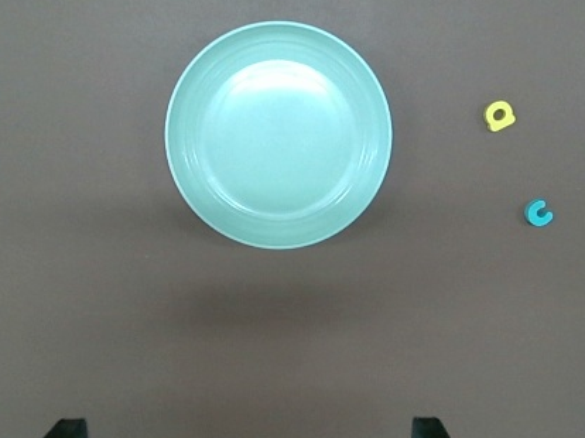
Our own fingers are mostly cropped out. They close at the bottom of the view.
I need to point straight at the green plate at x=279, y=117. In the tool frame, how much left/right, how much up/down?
right by 0.1in, up by 5.0in
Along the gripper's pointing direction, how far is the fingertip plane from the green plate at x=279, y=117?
roughly 13.5in
